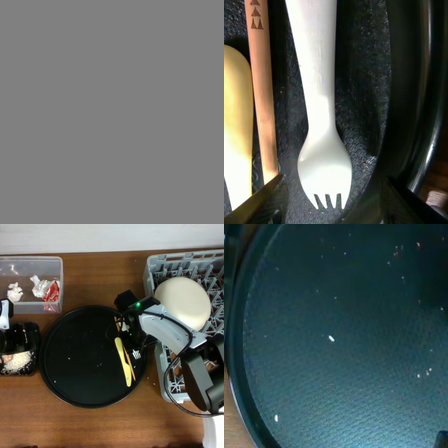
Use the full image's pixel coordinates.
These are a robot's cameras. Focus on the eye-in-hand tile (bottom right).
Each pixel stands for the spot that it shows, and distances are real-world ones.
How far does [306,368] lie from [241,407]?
0.071 meters

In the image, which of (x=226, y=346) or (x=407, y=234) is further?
(x=407, y=234)

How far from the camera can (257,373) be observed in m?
0.306

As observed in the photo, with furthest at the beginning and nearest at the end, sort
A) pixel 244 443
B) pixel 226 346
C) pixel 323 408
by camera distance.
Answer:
pixel 323 408, pixel 244 443, pixel 226 346

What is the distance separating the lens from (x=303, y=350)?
319 mm

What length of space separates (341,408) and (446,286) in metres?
0.160

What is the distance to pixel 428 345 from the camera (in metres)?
0.365

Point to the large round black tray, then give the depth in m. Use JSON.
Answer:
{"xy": [373, 351], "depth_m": 0.345}

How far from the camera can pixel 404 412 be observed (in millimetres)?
364

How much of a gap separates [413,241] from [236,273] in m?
0.176

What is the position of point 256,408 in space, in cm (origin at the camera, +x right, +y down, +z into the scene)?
(-7.3, 6.6, 30.5)

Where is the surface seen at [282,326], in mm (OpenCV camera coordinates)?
(-50, -9, 310)

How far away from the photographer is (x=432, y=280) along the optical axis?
0.360 m

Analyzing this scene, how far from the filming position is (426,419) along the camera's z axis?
37.3 centimetres

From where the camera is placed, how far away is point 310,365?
1.061ft

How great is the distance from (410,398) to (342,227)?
182mm

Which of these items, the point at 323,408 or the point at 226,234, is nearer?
the point at 226,234

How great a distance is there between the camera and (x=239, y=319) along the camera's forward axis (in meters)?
0.286
